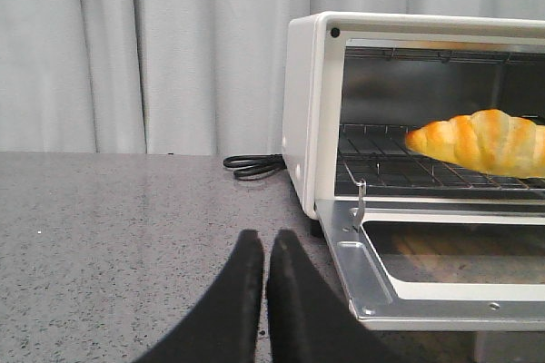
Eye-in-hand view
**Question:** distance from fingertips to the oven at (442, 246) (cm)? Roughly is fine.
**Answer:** 34 cm.

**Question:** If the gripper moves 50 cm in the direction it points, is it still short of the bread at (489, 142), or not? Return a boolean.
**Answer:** False

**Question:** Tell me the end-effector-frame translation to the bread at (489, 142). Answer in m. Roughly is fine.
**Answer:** Right: 0.18 m / down: 0.06 m / forward: 0.24 m.

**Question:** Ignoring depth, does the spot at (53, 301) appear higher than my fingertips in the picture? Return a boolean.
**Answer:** False.

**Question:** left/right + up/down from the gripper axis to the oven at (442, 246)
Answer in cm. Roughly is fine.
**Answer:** Right: 16 cm / down: 17 cm.

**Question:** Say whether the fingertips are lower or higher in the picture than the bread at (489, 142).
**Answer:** Lower.

